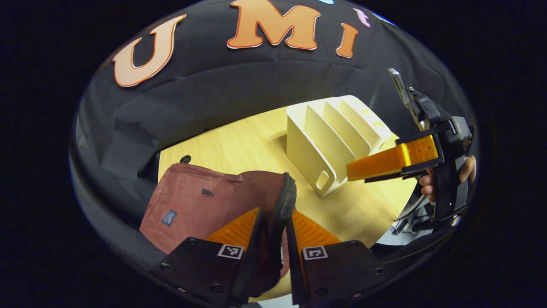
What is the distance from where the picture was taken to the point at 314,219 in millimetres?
337

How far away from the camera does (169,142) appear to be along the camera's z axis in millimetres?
506

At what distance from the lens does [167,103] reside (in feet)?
1.169

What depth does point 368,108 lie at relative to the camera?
0.441 m

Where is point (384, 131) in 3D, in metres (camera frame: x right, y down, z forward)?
(0.427, -0.111, 0.383)

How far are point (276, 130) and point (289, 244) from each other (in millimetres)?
558

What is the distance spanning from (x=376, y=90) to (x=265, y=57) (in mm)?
1179

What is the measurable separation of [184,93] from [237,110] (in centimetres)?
25.9

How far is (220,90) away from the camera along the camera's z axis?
1.431 feet

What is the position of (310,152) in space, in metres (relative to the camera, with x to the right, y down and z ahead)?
(0.097, -0.012, 0.334)

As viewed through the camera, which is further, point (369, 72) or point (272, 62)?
point (369, 72)

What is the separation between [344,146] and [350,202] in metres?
0.205

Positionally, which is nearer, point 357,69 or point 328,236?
point 328,236

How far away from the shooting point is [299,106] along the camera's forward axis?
387mm

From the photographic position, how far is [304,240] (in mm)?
79

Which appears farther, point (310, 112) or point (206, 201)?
point (310, 112)

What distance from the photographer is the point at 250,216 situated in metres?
0.120

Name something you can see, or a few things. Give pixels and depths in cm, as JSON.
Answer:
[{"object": "shelf", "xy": [329, 137], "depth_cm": 37.5}, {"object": "bag", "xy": [201, 201], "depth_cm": 30.0}]
